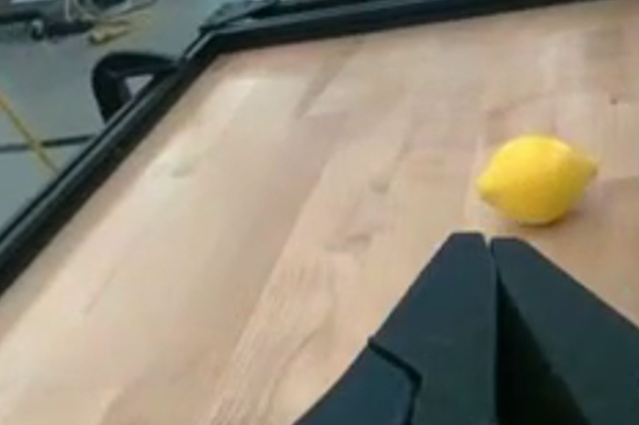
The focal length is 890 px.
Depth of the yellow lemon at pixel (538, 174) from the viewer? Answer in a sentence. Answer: The distance between the lens and the yellow lemon at pixel (538, 174) is 0.416 m.
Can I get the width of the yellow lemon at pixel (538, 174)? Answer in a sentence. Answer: For the yellow lemon at pixel (538, 174), the width is 0.044 m.
